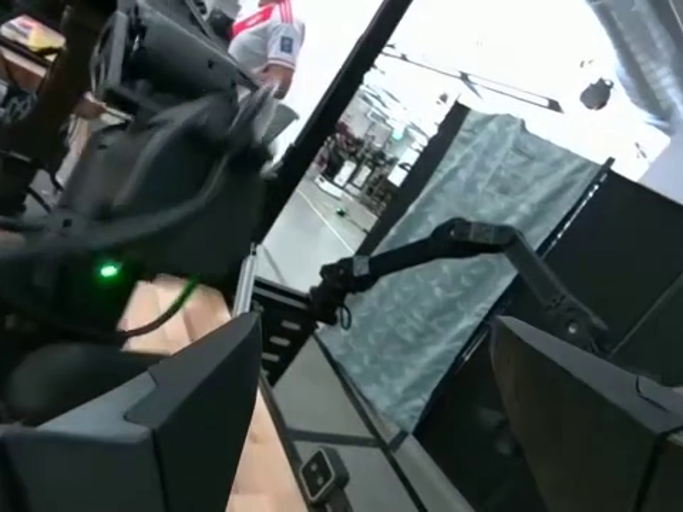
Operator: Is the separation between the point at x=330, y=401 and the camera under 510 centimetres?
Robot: Yes.
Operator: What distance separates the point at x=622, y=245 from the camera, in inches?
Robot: About 77.1 inches.
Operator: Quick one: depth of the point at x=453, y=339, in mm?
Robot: About 2452 millimetres.
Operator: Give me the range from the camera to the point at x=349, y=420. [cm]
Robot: About 244.5 centimetres.
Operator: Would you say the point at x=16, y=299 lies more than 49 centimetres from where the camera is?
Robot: No.
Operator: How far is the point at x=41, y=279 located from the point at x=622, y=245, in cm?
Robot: About 219.9 centimetres.
